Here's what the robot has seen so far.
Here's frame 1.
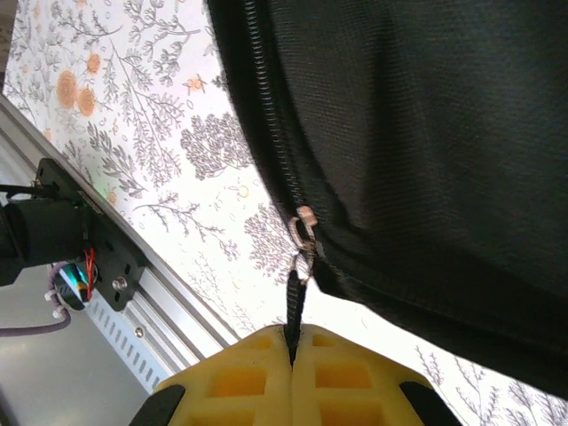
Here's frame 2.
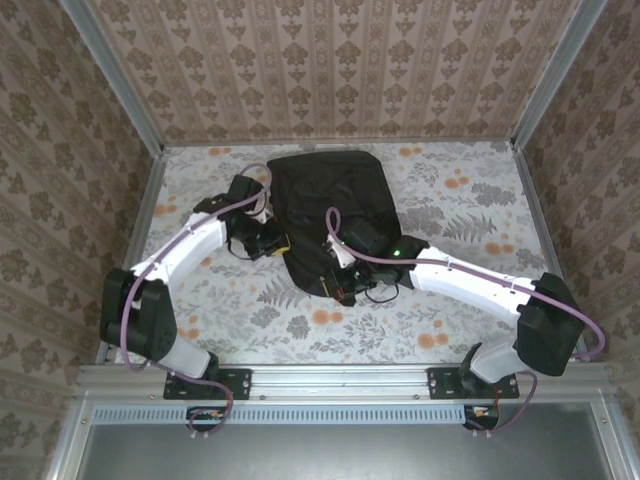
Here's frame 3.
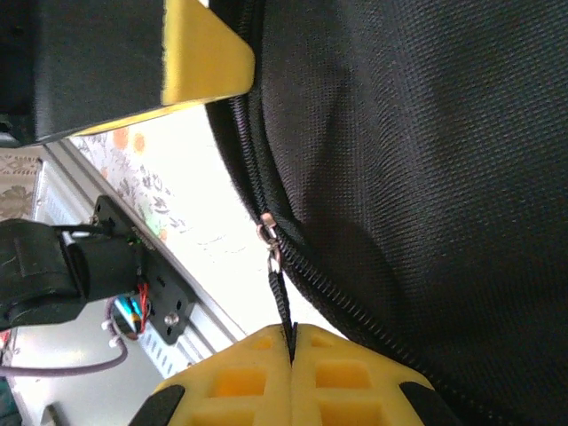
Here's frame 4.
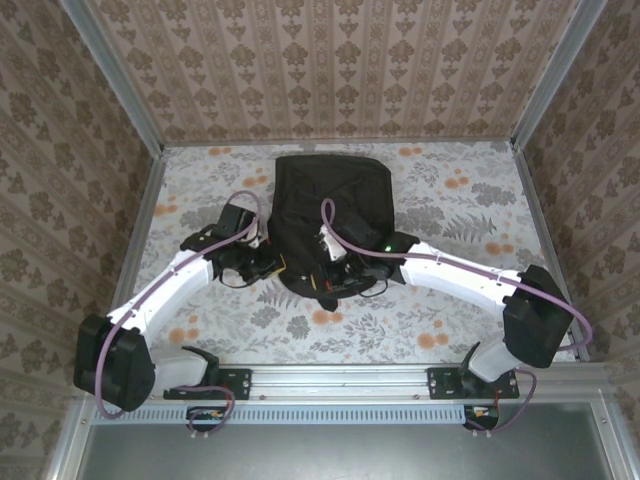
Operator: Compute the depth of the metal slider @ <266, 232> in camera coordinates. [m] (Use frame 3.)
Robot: About 0.115 m.
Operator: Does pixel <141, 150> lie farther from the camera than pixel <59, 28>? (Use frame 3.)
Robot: Yes.
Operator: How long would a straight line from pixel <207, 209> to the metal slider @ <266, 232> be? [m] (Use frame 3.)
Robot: About 0.213 m apart.
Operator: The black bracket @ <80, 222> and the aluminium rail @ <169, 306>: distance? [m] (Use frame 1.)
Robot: I get 0.126 m.
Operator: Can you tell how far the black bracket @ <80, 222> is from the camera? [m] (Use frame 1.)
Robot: Maybe 0.341 m.
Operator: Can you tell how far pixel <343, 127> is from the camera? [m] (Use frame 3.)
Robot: The camera is 0.118 m from pixel <343, 127>.
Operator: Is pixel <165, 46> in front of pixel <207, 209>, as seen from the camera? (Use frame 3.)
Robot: Yes.
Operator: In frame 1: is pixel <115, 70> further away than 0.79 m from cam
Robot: No.
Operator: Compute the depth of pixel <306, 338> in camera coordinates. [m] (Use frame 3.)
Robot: It's about 0.082 m away.
